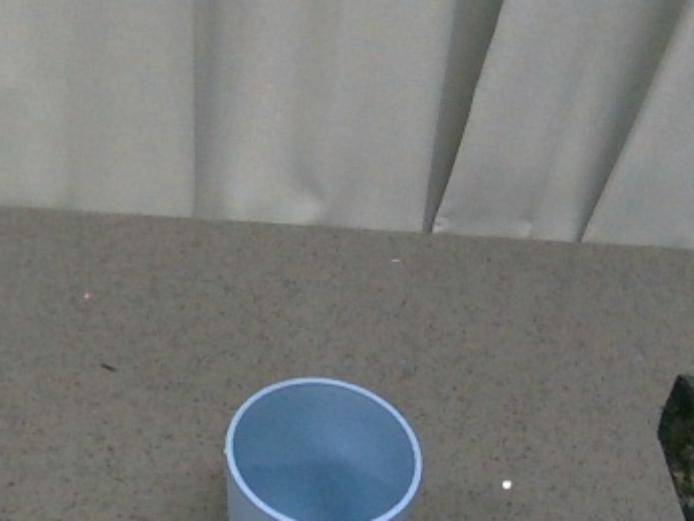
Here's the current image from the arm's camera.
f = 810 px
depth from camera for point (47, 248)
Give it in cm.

59.9 cm

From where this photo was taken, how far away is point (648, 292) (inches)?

25.7 in

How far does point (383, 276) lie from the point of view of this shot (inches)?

24.5 in

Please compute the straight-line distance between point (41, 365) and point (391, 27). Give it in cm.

33.4 cm

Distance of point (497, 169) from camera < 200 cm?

yes

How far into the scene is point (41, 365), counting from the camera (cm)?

49.3 cm

